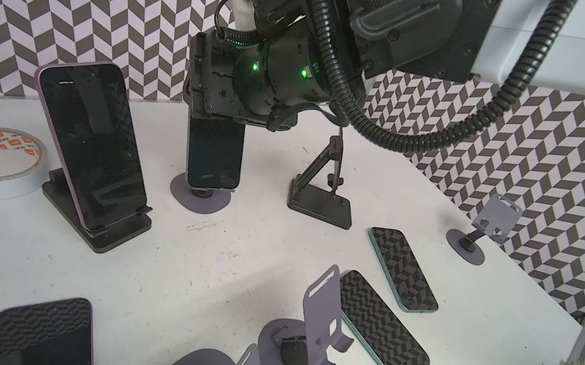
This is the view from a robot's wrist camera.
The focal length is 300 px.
**does the black folding stand at pixel (321, 204) sit closer to the lens than the spot at pixel (58, 314) does
(Y/N)**
N

**Find the distance between the teal-edged phone at pixel (214, 151) and the camera.**
The camera depth at the teal-edged phone at pixel (214, 151) is 15.3 in.

**What's the camera depth reading for the spot at pixel (24, 4)?**
The spot at pixel (24, 4) appears at a camera distance of 16.4 in.

**Can you tell how far the phone stand at pixel (201, 202) is from the camera?**
The distance between the camera and the phone stand at pixel (201, 202) comes out to 16.5 in.

**Which one is more distant from the lens: the spot at pixel (366, 278) or the spot at pixel (116, 350)?**
Given the spot at pixel (366, 278) and the spot at pixel (116, 350), the farther one from the lens is the spot at pixel (366, 278).

**Find the distance between the spot at pixel (516, 288) and the camera.**
As far as I can tell, the spot at pixel (516, 288) is 22.3 in from the camera.

**Which lies at the greater depth: the spot at pixel (57, 114) or the spot at pixel (104, 141)?**
Depth comparison of the spot at pixel (57, 114) and the spot at pixel (104, 141): the farther is the spot at pixel (104, 141).

